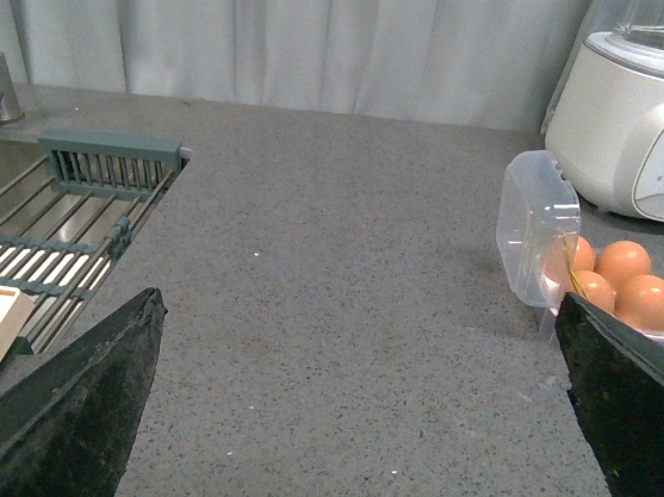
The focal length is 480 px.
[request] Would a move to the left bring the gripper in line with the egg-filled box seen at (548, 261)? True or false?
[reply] False
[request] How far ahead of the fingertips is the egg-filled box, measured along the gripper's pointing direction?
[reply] About 19.1 cm
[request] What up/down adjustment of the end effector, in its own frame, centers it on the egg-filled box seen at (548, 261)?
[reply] Down by 12.0 cm
